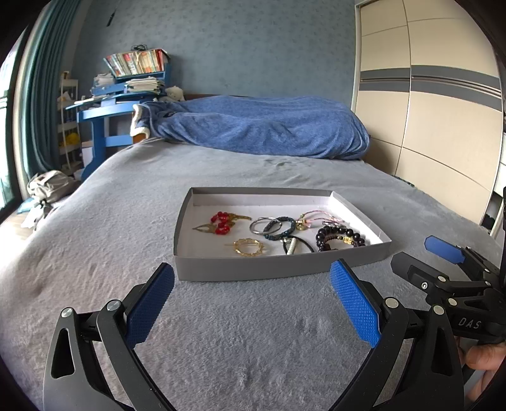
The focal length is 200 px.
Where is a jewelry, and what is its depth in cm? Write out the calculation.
Position in the image: (273, 220)
Opposite edges: (249, 226), (281, 225)
Apparent span = √((281 - 249)² + (226 - 225)²) = 32 px
Real span ≈ 5.3 cm
Distance from the camera = focal length · real span / apparent span = 200 · 5.3 / 32 = 33.1 cm
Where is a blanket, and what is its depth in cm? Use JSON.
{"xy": [317, 127], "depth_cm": 101.1}
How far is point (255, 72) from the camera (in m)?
1.492
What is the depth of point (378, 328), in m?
0.054
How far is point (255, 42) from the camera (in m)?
1.339
